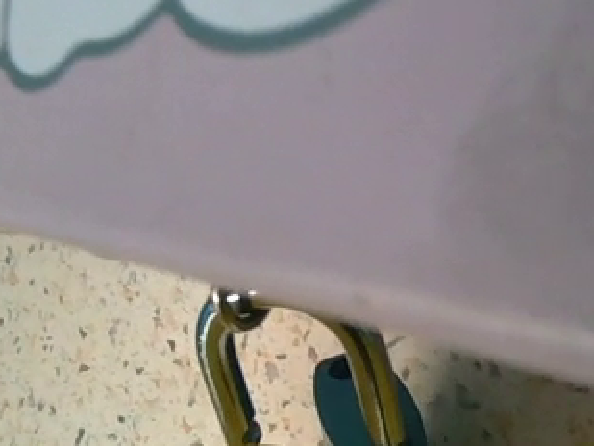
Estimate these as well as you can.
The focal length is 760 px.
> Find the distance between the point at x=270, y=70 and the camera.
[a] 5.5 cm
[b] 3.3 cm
[b]
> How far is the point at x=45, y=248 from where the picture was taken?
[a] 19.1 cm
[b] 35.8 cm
[a]
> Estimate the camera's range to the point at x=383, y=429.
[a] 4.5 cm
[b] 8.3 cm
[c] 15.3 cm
[b]
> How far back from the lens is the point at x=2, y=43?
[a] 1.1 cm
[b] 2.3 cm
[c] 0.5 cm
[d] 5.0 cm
[d]
